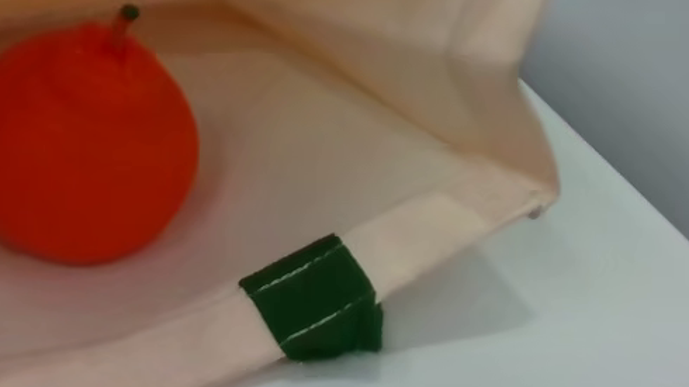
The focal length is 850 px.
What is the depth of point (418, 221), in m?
0.323
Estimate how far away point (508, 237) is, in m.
0.345
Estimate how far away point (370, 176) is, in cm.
35.7
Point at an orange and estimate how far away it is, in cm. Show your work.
Pixel: (75, 138)
Edge pixels: (37, 35), (111, 260)
Span in the image = sqrt((111 - 37)**2 + (260 - 35)**2) = 237 px
Real span ~ 8.2 cm
Depth = focal length * real span / span in the image = 850 * 8.2 / 237 = 29.4 cm
